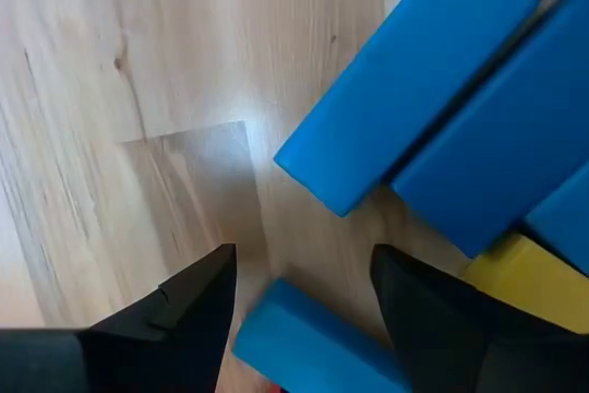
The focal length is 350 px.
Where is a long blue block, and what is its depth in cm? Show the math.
Location: (540, 118)
Edges: (489, 80), (579, 164)
Apparent span = √((579 − 489)² + (164 − 80)²) = 123 px
Physical span ≈ 2.7 cm
Depth = focal length × physical span ÷ apparent span = 350 × 2.7 ÷ 123 = 7.7 cm
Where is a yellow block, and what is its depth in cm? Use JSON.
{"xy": [518, 273], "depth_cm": 8.1}
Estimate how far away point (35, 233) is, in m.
0.115
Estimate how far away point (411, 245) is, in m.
0.099
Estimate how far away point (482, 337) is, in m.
0.058
